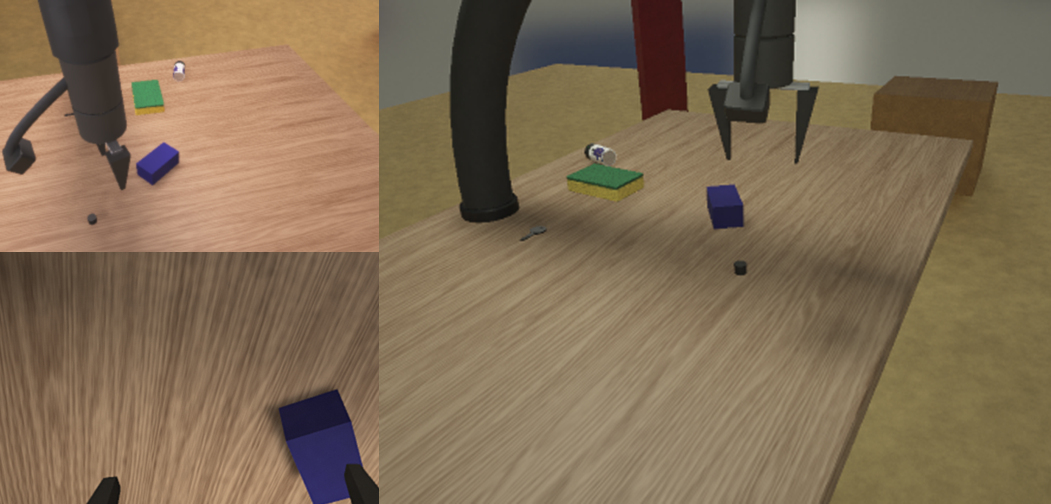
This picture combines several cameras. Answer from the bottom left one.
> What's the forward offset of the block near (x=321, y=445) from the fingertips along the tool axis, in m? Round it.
0.10
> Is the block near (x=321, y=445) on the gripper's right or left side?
right
